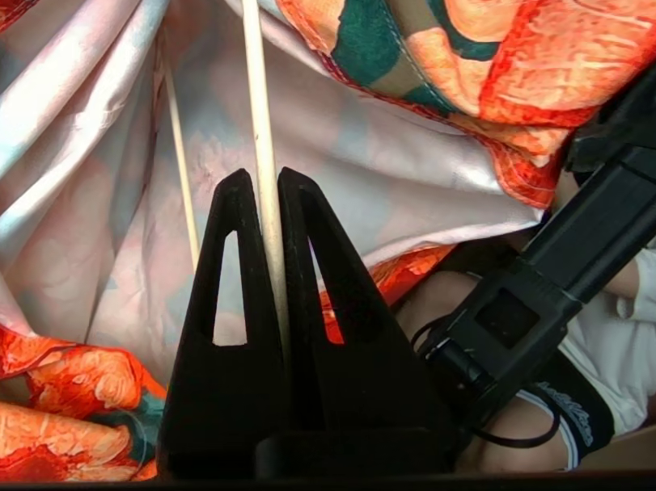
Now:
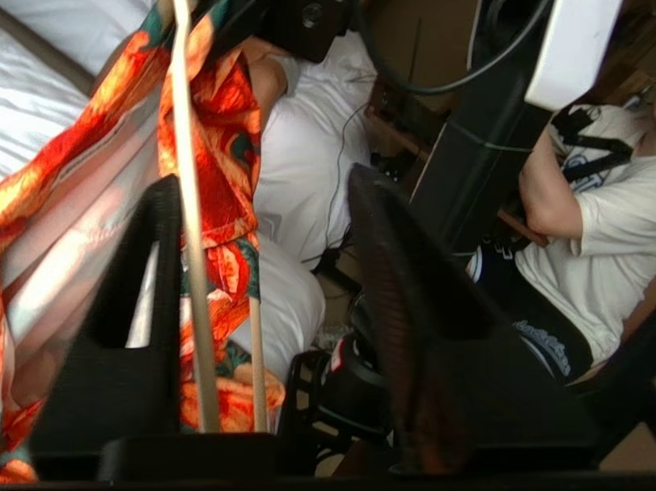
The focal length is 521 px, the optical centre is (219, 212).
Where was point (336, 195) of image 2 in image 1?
hidden
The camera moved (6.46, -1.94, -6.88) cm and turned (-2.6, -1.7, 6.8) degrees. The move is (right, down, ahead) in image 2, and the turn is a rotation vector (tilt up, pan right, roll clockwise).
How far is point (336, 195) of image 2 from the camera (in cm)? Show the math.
In image 1: hidden, so can't triangulate
Depth by eye ≈ 144.1 cm
